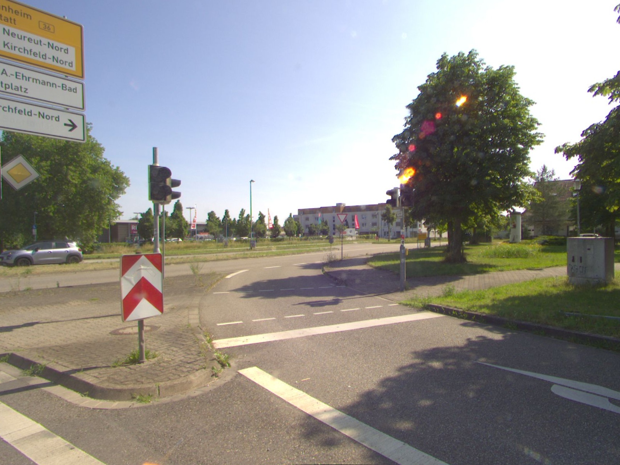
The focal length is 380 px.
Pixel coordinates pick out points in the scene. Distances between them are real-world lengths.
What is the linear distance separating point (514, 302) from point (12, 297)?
1277cm

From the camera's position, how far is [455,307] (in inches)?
317

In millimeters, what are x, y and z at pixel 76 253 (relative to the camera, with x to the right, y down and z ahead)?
(-14827, 1281, 25214)

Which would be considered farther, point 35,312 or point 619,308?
point 35,312

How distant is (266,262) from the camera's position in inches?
1019

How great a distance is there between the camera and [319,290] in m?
12.5

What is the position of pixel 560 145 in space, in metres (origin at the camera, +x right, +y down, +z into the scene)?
(6.73, -2.23, 9.85)

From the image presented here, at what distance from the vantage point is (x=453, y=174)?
16.8 metres

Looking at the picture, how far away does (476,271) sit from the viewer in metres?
14.5

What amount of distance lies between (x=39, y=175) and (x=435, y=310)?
972cm

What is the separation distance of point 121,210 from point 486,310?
50664mm

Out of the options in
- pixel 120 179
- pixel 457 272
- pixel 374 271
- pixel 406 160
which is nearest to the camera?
pixel 457 272

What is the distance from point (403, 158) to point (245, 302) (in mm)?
11758

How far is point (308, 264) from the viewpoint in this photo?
2441 cm

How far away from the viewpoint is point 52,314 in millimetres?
8533

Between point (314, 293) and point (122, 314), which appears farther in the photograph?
point (314, 293)

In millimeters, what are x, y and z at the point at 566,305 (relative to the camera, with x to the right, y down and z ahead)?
(5242, 1429, 7447)

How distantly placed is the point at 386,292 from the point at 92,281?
10.7m

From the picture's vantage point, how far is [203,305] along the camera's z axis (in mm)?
9554

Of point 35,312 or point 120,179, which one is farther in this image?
point 120,179

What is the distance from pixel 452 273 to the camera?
14333 mm

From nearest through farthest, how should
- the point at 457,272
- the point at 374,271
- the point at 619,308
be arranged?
the point at 619,308 < the point at 457,272 < the point at 374,271

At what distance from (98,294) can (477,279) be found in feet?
38.7
